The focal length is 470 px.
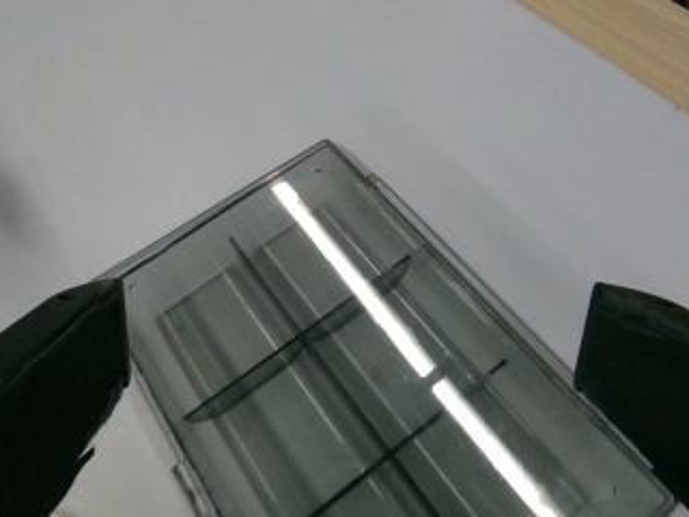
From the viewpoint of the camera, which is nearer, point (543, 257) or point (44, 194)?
point (543, 257)

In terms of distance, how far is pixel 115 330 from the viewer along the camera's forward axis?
7.6 centimetres

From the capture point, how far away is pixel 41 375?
0.189ft

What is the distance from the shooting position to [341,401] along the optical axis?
0.211 metres

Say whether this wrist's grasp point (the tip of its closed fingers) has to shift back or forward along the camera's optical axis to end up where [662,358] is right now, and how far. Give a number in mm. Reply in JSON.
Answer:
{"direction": "back", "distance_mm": 37}

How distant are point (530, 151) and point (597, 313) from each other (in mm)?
200

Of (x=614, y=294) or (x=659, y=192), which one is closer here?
(x=614, y=294)

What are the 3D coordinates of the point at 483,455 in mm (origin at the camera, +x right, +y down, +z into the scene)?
(57, 82, 201)

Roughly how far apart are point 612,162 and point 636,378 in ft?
0.708

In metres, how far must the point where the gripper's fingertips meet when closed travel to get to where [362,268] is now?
0.127

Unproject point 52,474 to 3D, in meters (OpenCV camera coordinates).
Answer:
(-0.040, 0.030, 0.060)

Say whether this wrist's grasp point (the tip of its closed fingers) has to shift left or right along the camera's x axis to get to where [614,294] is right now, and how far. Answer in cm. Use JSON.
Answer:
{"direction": "right", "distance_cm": 4.8}

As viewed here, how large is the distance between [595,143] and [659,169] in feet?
0.109

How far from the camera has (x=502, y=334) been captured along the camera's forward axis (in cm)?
22.3

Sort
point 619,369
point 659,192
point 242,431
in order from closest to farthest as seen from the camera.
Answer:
point 619,369, point 242,431, point 659,192

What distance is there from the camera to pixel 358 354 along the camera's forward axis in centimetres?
22.0

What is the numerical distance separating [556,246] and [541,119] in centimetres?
8.1

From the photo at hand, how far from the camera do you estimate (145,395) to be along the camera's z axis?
0.216 m

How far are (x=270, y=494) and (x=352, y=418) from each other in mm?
47

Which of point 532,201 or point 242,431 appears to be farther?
point 532,201

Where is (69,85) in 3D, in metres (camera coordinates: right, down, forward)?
(-0.191, -0.121, 0.308)

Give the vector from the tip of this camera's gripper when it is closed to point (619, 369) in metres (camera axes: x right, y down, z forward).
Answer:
(0.048, 0.012, -0.029)

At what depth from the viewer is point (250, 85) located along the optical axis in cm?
29.8

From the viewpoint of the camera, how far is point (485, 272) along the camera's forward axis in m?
0.237

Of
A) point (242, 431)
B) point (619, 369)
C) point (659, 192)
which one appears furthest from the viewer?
point (659, 192)

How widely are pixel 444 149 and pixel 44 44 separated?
302mm

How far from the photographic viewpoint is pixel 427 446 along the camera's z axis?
20.2 cm
